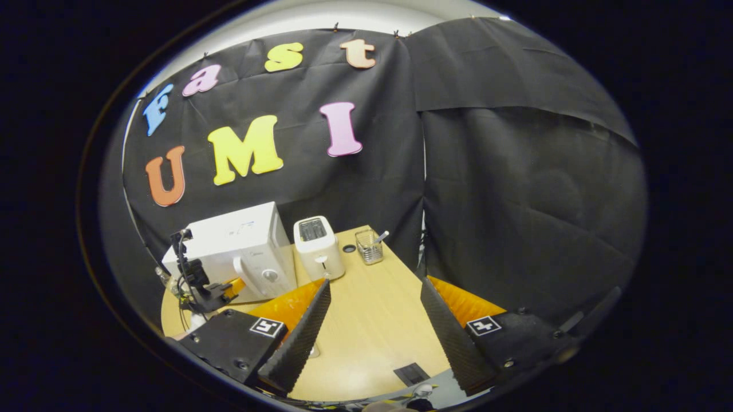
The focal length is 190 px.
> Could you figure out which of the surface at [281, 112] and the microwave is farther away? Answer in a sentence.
The surface at [281, 112] is deeper.
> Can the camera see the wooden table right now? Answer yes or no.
yes
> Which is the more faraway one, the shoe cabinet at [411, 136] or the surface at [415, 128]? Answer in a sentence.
The camera can't see the shoe cabinet from here.
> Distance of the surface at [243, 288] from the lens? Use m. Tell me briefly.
Close to 0.405 meters.
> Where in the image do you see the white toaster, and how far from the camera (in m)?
[318, 245], 0.490 meters
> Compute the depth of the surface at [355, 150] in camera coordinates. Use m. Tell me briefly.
Roughly 0.817 meters.
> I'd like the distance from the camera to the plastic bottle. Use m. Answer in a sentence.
I'd need a view that shows the plastic bottle, and this one doesn't.
